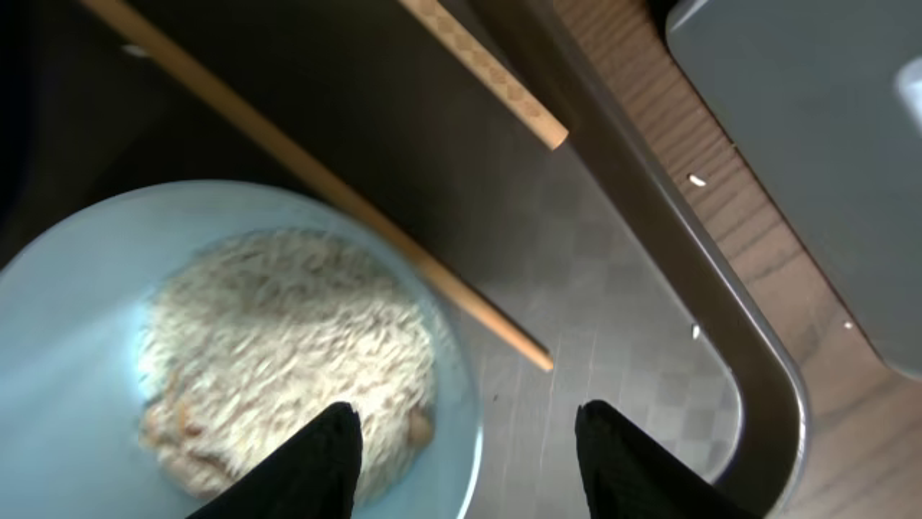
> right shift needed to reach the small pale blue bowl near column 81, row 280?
no
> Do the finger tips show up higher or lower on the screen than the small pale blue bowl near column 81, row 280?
In the photo, the finger tips appear lower than the small pale blue bowl near column 81, row 280.
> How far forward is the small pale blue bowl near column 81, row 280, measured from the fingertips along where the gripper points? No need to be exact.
3 cm more.
